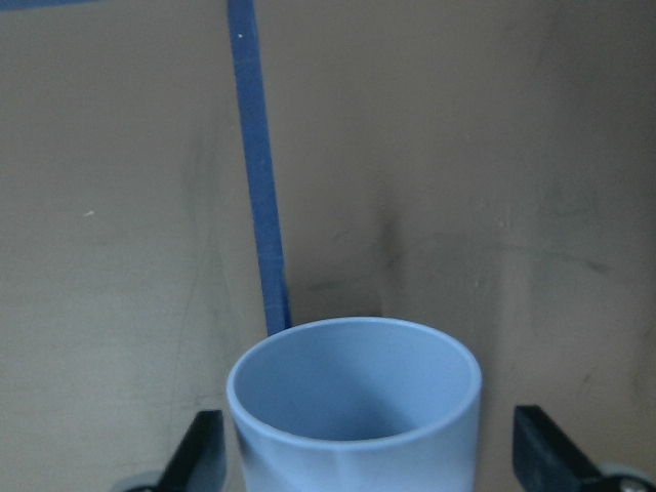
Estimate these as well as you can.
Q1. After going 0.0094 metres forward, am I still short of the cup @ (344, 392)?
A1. yep

